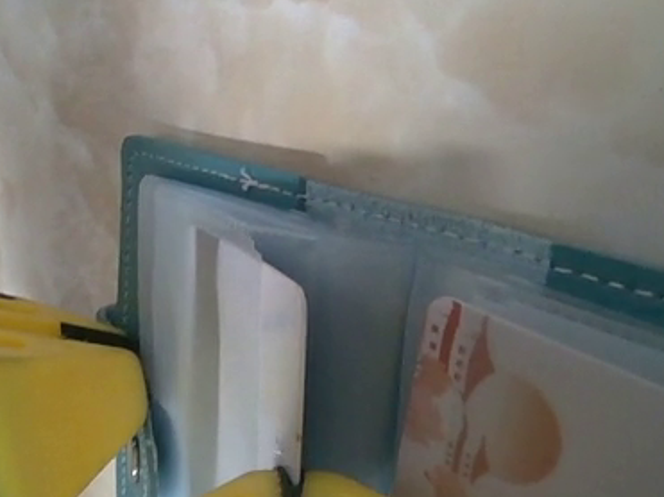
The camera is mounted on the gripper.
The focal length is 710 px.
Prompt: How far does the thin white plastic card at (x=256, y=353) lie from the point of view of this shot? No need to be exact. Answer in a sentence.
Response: The depth is 4 inches.

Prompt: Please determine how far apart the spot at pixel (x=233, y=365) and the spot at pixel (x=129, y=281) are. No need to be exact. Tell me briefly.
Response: Straight line: 2 inches.

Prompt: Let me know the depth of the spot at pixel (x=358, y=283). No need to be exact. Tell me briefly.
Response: Around 4 inches.

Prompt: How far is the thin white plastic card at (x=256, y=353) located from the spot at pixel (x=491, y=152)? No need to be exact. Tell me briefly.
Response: 2 inches or so.

